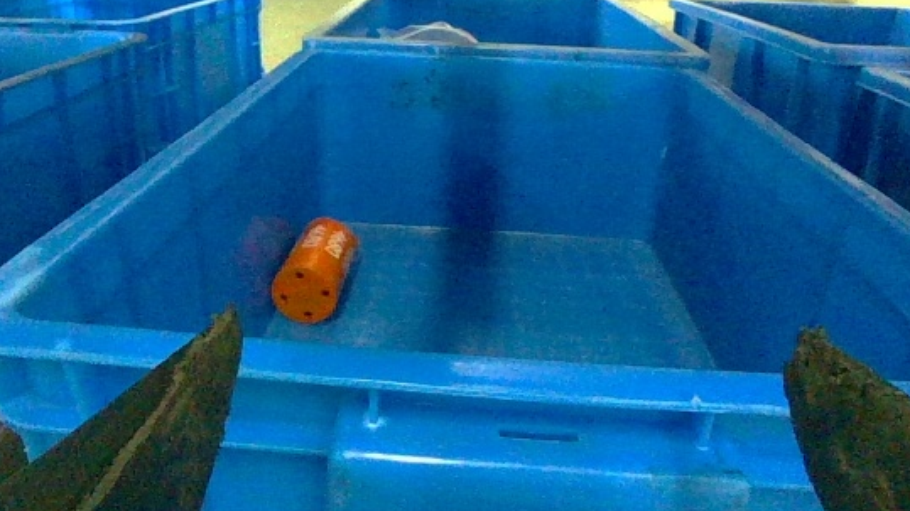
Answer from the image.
Prompt: Tell me how wide the orange cap is. Use centimetres.
Response: Probably around 4.2 centimetres.

Prompt: What's your best estimate of how long the orange cap is in centimetres?
Response: I'd guess 7.7 centimetres.

